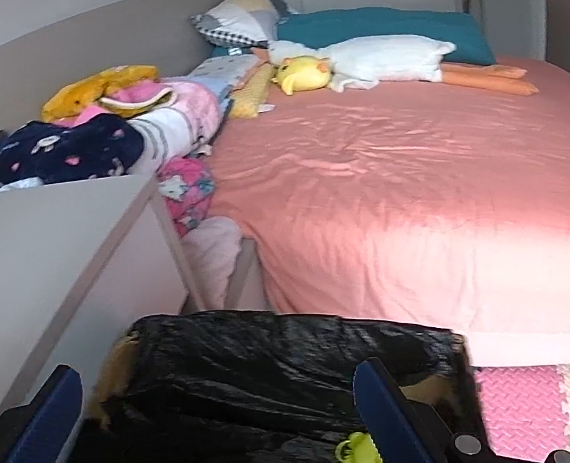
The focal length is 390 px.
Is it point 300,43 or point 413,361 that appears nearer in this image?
point 413,361

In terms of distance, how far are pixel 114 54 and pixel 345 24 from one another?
1050 millimetres

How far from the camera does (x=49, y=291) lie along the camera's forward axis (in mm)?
269

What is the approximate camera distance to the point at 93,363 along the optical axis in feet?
0.961

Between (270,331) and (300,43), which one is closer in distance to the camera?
(270,331)

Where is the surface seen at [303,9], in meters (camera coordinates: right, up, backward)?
(0.197, 1.611, -2.459)

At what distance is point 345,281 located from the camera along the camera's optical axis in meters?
0.808

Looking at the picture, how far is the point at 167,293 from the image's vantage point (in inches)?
17.06

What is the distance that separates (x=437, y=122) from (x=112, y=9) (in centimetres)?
107.1

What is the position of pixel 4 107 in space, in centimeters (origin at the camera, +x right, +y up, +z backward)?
(-59.3, 29.2, -64.1)

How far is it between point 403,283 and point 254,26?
1409 millimetres

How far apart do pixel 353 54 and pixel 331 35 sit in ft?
0.870

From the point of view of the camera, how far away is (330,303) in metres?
0.843

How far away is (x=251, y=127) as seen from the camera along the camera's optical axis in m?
1.144

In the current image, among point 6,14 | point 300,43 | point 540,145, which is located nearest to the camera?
point 6,14

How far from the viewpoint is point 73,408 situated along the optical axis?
90mm

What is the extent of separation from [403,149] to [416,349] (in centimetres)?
76.2

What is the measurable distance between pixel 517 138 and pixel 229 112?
36.12 inches

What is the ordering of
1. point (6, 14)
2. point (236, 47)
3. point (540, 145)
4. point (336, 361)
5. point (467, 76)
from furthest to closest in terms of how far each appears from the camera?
point (236, 47), point (467, 76), point (540, 145), point (6, 14), point (336, 361)

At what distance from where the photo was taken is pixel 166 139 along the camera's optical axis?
79.8cm

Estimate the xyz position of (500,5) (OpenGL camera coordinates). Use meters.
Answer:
(2.261, 2.278, -2.908)

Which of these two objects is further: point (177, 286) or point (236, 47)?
point (236, 47)

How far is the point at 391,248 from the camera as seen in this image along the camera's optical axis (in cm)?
76.0
